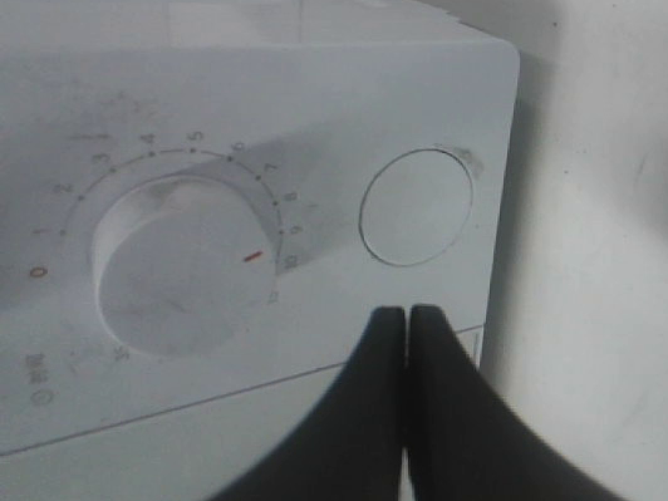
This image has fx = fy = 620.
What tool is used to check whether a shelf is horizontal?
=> A spirit level.
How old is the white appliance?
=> Can't tell from the photo.
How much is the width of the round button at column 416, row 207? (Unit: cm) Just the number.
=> 3.8
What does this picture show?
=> A close-up of a white appliance's control panel with a numbered dial and a round button, and a dark gripper at the bottom edge.
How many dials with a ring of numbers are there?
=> One.
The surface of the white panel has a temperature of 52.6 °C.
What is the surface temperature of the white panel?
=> The white panel's surface is at 52.6 °C.
